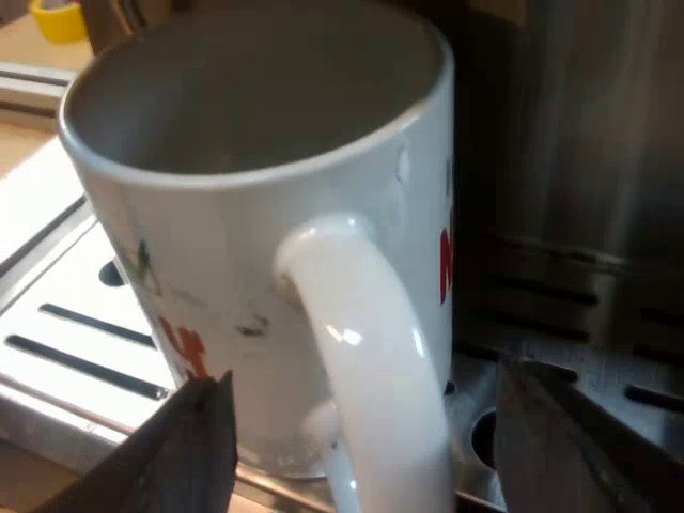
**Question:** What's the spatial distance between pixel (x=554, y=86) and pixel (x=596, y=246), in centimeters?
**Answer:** Approximately 6 cm.

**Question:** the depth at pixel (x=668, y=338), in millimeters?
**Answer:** That's 198 mm.

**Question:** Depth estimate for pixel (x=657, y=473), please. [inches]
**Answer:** Looks like 3 in.

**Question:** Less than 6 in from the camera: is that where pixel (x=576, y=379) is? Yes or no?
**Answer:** no

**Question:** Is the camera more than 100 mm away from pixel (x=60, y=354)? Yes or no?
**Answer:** yes

